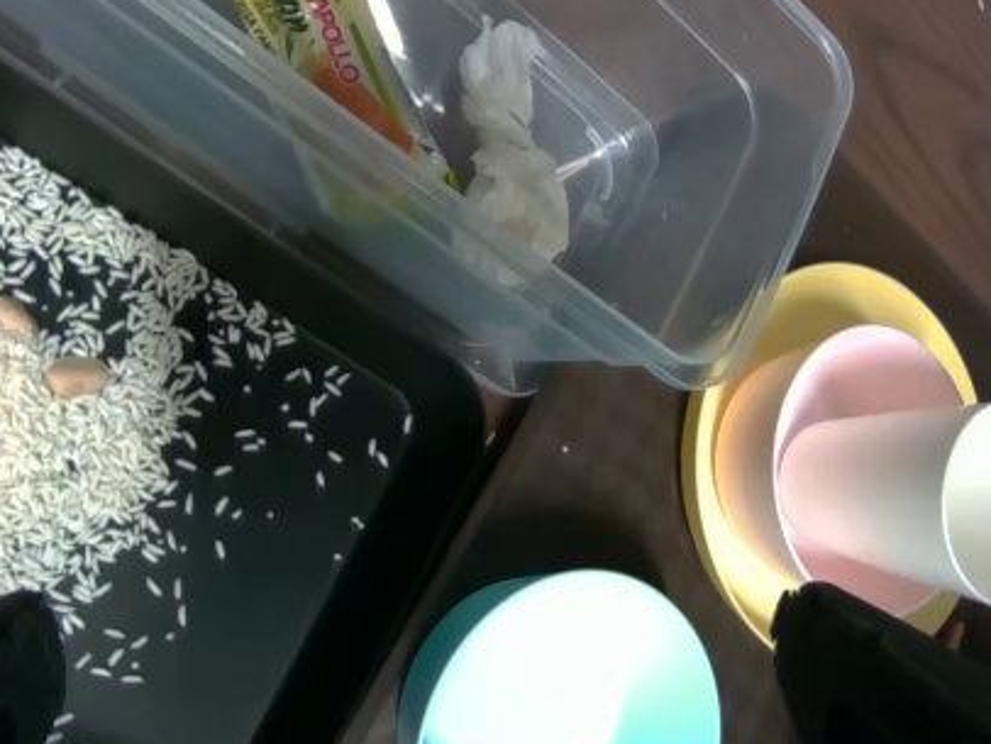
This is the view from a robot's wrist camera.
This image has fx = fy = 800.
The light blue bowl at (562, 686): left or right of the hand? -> right
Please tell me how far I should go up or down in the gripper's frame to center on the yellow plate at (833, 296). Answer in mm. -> 67mm down
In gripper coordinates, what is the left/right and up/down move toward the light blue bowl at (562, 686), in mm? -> 58mm right, 179mm down
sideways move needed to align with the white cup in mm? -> 186mm right
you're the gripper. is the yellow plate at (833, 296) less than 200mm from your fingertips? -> no
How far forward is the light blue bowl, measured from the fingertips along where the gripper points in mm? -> 146mm
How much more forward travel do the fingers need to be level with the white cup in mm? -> 164mm
